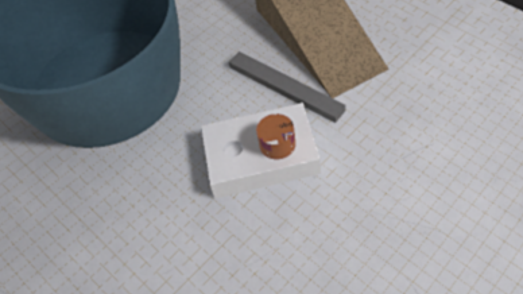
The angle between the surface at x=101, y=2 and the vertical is 10°.
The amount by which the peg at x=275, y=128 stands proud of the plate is 21 millimeters.
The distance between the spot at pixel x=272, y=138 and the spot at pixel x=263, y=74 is 101 millimeters.
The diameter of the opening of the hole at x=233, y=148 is 16 millimeters.
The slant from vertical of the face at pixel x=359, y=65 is 67°.
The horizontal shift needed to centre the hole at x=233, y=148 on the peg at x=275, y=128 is 35 millimeters.
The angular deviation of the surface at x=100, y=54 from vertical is 90°.
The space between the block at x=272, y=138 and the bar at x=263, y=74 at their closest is 10 millimeters.
